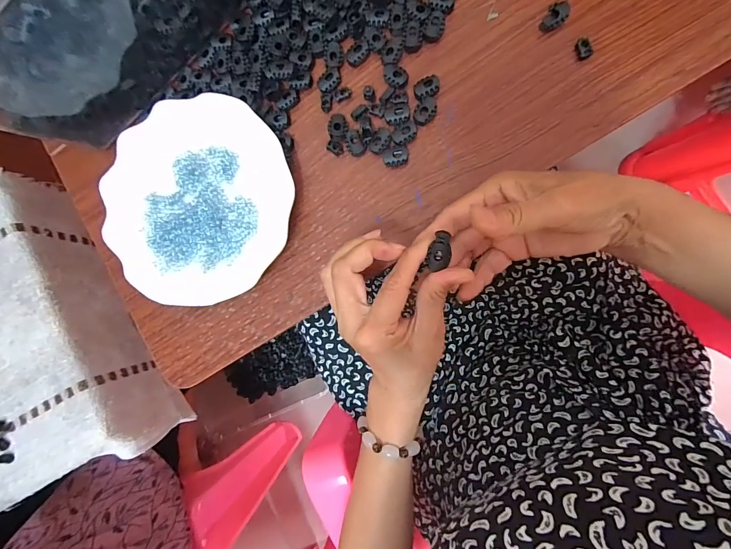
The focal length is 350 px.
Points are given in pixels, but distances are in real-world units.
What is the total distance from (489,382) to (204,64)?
17.43 inches

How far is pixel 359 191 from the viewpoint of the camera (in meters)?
0.324

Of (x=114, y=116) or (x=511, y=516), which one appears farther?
(x=114, y=116)

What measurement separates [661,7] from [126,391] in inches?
25.14

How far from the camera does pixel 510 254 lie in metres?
0.282

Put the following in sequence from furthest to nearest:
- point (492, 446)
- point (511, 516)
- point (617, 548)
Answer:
1. point (492, 446)
2. point (511, 516)
3. point (617, 548)

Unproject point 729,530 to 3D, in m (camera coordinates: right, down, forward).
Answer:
(0.164, 0.115, 0.159)

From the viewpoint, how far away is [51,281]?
41.4 centimetres

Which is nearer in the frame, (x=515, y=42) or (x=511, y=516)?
(x=511, y=516)

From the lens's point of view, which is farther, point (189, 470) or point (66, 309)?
point (189, 470)

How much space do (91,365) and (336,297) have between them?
0.353 m

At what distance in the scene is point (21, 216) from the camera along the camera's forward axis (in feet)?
1.381

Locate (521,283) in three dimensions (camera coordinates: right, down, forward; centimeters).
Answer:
(18.2, 1.1, 41.0)

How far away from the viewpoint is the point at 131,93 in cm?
33.1

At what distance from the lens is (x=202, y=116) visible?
32.4cm

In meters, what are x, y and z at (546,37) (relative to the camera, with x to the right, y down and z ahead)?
(0.151, -0.197, 0.292)

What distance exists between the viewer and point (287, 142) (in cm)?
32.0

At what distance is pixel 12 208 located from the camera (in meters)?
0.416

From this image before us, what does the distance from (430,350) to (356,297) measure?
0.067 m

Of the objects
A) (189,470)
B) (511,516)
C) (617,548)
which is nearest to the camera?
(617,548)

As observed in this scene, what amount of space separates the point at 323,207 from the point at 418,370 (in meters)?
0.168

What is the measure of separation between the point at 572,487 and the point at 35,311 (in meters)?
0.539

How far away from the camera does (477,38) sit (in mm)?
301
